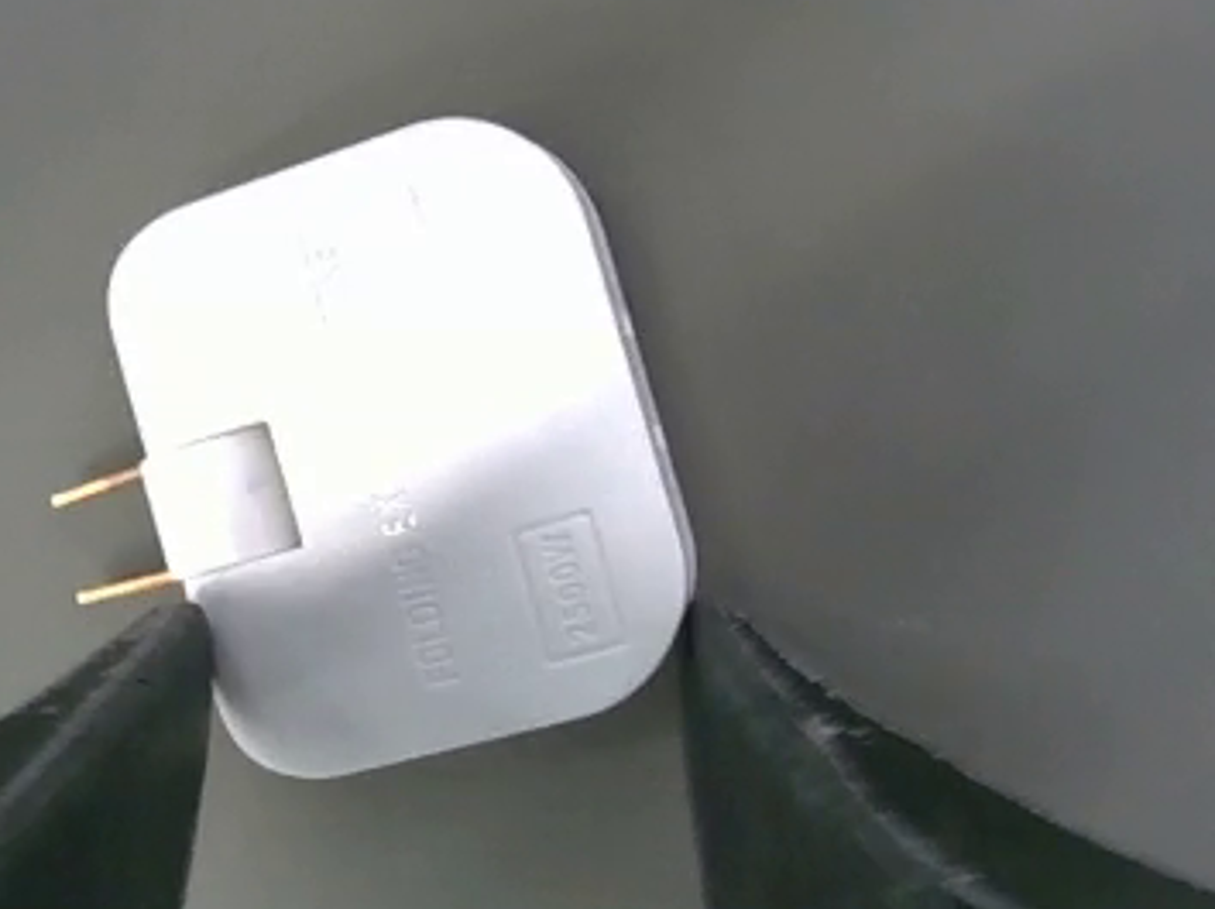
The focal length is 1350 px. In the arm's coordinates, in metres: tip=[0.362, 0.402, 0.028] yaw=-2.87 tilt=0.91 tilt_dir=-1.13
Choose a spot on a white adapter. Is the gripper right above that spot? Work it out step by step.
White adapter: pixel (406, 471)
Where the gripper would land: (446, 632)
Gap right in the picture ≈ -0.002 m
Gap up in the picture ≈ 0.017 m
Picture right, in the arm's axes = (cos(yaw), sin(yaw)) = (cos(-2.87), sin(-2.87)) = (-0.963, -0.268)
Picture up, in the arm's axes = (-sin(yaw), cos(yaw)) = (0.268, -0.963)
Move = gap right × picture right + gap up × picture up = -0.002 × (-0.963, -0.268) + 0.017 × (0.268, -0.963) = (0.006, -0.016) m
Target = tip + move = (0.362, 0.402) + (0.006, -0.016) = (0.368, 0.386) m
Length of the move = √(0.006² + (-0.016)²) = 0.017 m
Lined up (within 0.02 m)? 0.017 < 0.02, so yes
